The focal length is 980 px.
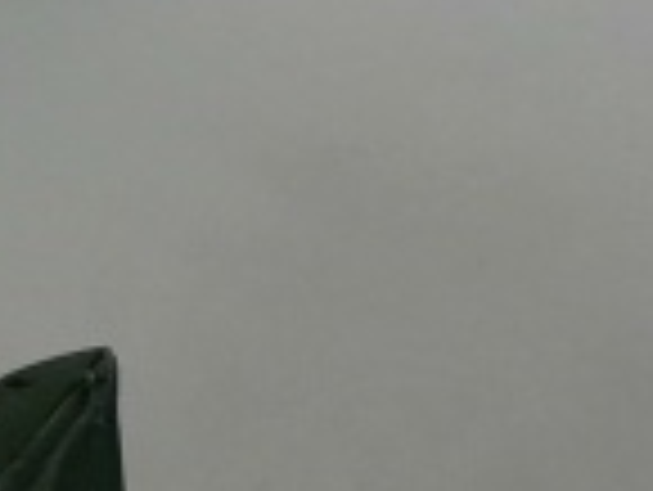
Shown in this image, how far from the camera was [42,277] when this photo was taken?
8.17 inches

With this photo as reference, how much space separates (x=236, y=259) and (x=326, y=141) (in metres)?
0.04

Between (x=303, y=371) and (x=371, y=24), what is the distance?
0.336 ft

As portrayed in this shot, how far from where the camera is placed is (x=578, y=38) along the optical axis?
250 millimetres

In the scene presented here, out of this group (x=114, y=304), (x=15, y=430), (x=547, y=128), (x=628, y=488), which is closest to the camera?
(x=15, y=430)

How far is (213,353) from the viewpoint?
0.20m

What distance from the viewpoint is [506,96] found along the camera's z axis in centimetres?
23.8

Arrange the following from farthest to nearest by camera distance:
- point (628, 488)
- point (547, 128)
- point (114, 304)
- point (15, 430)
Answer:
1. point (547, 128)
2. point (114, 304)
3. point (628, 488)
4. point (15, 430)

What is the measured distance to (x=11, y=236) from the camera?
214mm

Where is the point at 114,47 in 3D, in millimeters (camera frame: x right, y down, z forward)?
(-51, -48, 250)

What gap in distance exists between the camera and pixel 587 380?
0.621ft

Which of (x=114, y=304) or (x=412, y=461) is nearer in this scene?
(x=412, y=461)

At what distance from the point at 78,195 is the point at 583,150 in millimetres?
114

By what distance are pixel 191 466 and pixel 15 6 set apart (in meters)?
0.14

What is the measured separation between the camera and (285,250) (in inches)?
8.29

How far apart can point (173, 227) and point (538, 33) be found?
10.6 centimetres

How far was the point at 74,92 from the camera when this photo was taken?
241 millimetres

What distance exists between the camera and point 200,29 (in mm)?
254

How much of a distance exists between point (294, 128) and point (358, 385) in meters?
0.07

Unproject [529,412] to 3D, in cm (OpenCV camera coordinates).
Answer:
(3.9, 3.2, 18.5)

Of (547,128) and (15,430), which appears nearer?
(15,430)

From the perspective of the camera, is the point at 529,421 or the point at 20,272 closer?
the point at 529,421

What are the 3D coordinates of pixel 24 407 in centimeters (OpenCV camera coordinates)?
(-2.5, 1.4, 8.2)
